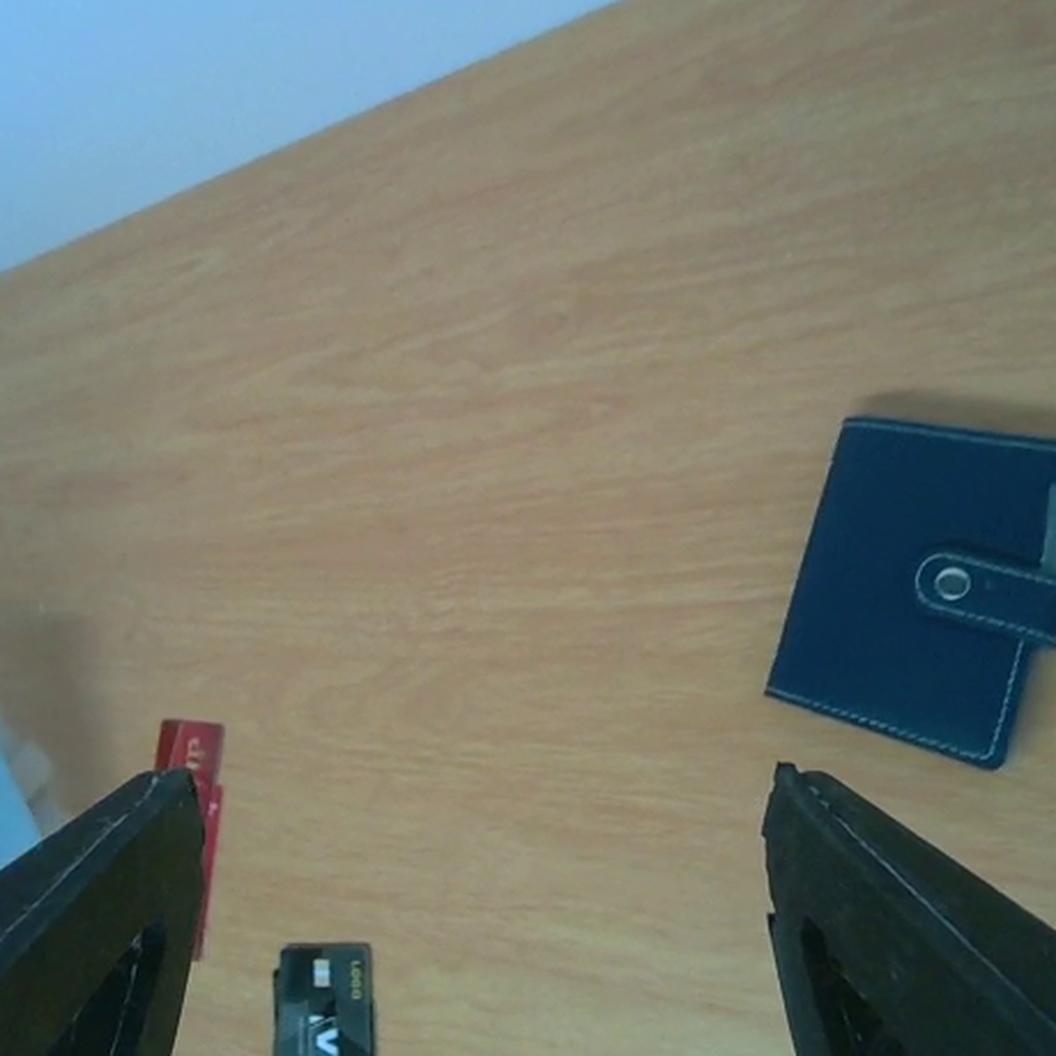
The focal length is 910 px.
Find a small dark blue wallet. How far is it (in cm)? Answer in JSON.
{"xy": [930, 587], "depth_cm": 28.4}
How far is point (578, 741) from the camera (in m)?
0.364
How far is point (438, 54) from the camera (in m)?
0.509
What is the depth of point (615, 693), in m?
0.361
